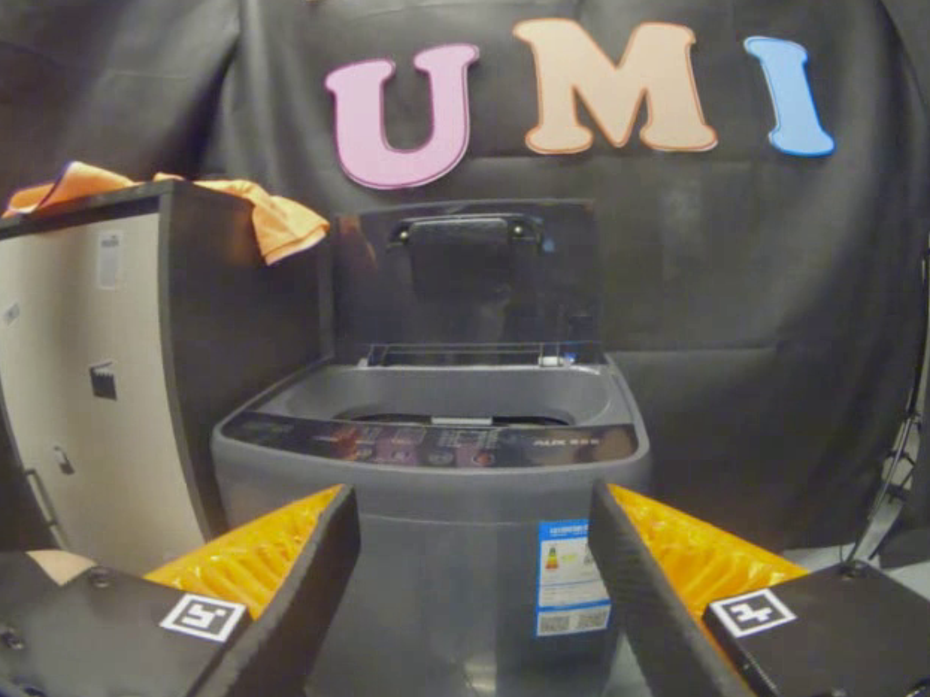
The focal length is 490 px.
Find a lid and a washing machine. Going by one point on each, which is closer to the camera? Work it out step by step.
Lid: at (463, 275), depth ~ 60.6 cm
Washing machine: at (496, 603), depth ~ 32.8 cm
Comparison: 32.8 < 60.6
Answer: washing machine
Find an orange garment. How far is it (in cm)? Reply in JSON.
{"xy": [290, 226], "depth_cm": 51.9}
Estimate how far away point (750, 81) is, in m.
0.719
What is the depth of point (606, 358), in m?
0.558
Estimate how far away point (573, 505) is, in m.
0.316
